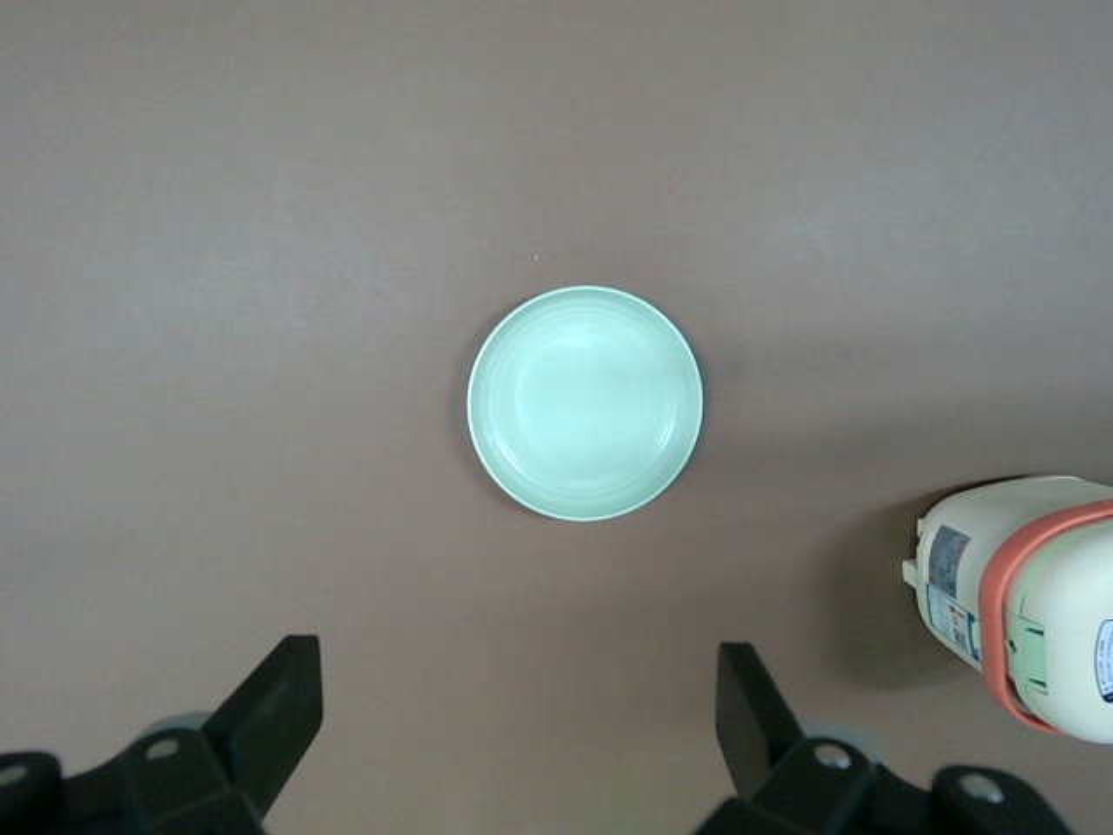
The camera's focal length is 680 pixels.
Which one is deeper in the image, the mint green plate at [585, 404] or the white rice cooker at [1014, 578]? The mint green plate
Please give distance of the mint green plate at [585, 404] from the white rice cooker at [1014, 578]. 32.2 cm
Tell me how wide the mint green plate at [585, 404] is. 18.5 cm
